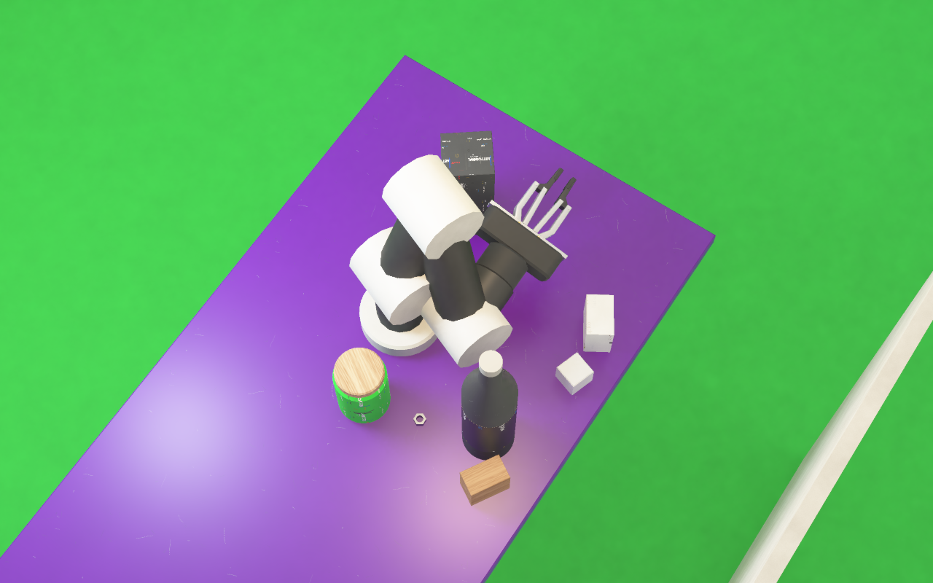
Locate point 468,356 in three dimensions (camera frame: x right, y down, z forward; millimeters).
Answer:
(3, 91, 2099)

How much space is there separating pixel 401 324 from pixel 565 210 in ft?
0.942

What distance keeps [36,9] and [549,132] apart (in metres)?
1.138

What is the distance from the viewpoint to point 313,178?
7.685 feet

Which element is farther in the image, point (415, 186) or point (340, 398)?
point (340, 398)

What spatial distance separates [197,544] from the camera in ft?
6.935

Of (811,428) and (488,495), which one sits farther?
(811,428)

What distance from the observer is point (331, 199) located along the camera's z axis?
2.328m

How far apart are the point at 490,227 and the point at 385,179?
27.9 cm

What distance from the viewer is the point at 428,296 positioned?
2.091m

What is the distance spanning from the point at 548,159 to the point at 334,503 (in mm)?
636

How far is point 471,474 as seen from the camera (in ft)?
6.880

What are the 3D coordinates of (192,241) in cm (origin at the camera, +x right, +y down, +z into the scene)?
(-54.9, -10.0, 301.9)

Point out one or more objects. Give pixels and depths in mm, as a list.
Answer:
- block [485,479]: 2094 mm
- bottle [489,408]: 1976 mm

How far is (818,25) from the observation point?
3.218 metres

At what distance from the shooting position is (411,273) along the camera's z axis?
204.2cm

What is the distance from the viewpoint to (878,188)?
10.049 feet

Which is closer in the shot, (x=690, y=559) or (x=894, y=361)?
(x=894, y=361)
